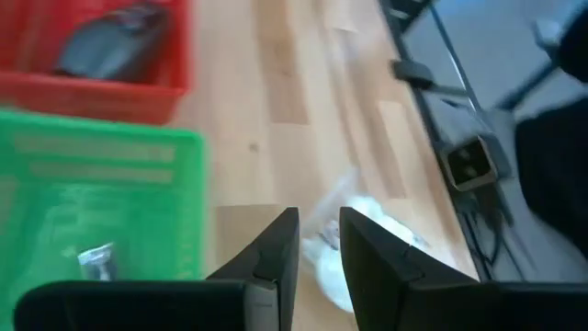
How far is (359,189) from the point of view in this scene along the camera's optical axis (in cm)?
26.6

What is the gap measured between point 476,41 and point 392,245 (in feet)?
8.132

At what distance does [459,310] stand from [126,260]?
19.0 cm

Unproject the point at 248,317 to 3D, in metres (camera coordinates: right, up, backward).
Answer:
(-0.006, -0.018, -0.035)

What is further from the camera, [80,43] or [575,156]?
[575,156]

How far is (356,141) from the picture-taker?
28.8 centimetres

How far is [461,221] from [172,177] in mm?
269

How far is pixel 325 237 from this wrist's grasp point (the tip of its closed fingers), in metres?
0.107

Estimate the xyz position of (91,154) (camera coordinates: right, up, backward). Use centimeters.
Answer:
(-11.5, 0.8, -16.6)

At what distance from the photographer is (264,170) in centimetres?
24.0

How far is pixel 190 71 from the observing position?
0.606 ft

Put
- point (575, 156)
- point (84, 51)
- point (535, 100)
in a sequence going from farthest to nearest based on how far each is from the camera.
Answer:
point (535, 100), point (575, 156), point (84, 51)

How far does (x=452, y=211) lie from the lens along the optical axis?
29.5cm

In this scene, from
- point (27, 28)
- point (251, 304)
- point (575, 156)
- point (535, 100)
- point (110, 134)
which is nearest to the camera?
point (251, 304)

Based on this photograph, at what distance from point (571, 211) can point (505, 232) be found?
0.495 metres

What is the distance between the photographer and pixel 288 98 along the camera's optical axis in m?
0.280

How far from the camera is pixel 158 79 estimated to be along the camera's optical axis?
234 millimetres

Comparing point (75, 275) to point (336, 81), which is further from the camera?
point (336, 81)

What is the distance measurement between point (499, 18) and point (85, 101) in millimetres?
2906

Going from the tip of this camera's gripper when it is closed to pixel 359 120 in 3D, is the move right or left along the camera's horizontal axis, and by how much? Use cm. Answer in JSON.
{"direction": "right", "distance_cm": 5.4}

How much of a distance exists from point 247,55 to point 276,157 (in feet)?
0.355

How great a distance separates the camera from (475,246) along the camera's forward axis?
28.7cm

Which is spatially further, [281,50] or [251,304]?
[281,50]

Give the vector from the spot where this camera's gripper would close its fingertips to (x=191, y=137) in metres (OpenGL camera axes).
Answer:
(-0.069, 0.036, -0.057)

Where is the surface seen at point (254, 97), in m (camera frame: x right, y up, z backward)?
(-0.037, 0.064, -0.266)

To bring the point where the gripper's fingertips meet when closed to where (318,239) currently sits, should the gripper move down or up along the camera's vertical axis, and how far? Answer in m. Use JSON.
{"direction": "down", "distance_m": 0.032}

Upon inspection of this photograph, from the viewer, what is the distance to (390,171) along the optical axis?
288mm
